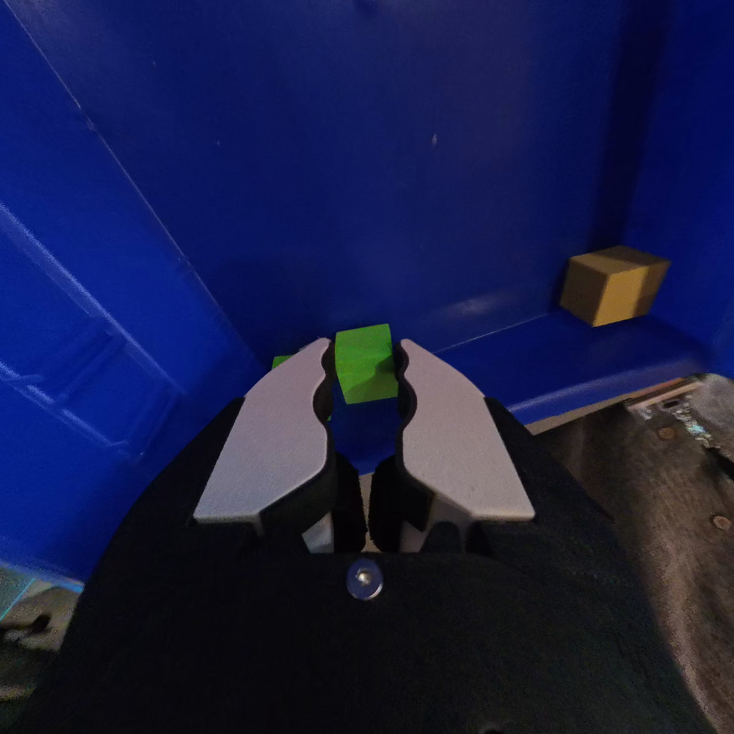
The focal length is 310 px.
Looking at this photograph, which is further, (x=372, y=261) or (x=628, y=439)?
(x=628, y=439)

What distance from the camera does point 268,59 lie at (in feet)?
0.304

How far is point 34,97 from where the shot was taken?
0.081 m

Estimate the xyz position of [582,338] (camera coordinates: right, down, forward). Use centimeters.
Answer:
(10.1, -1.3, 14.5)

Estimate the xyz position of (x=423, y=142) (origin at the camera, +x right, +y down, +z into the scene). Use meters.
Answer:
(0.020, -0.080, 0.110)

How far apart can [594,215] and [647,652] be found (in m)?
0.151

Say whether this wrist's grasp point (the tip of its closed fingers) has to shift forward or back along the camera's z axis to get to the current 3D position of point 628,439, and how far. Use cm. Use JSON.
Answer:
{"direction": "forward", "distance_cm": 16.7}

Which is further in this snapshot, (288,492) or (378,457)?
(378,457)

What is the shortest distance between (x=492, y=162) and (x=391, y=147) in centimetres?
3.9

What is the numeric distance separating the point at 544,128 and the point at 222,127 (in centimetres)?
11.3

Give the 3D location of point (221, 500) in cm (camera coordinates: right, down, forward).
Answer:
(-3.1, 2.8, 6.5)

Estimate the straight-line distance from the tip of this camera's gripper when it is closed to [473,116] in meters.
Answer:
0.094

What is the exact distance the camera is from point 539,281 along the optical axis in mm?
150

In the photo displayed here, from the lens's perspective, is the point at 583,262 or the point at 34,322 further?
the point at 583,262

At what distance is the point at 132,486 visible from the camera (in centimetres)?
7.9

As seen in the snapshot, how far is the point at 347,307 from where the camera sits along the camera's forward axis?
14.5cm

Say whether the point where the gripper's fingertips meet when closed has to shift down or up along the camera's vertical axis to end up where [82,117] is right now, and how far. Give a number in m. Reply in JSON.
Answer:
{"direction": "up", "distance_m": 0.066}

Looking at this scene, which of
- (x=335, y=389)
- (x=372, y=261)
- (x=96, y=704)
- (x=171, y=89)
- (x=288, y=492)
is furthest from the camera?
(x=335, y=389)

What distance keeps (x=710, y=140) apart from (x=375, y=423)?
0.151m

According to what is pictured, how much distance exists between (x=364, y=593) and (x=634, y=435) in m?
0.375

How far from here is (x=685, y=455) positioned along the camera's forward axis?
11.28 inches

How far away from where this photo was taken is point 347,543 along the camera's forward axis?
9.8cm

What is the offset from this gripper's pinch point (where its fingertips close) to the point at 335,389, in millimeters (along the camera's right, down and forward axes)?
(-15, 21, 13)

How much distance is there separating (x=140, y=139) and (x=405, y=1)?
0.298 feet

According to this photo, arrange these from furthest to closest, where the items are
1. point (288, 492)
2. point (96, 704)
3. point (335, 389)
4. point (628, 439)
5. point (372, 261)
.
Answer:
1. point (628, 439)
2. point (335, 389)
3. point (372, 261)
4. point (288, 492)
5. point (96, 704)

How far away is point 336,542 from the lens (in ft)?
0.323

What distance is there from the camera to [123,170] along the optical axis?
0.340 feet
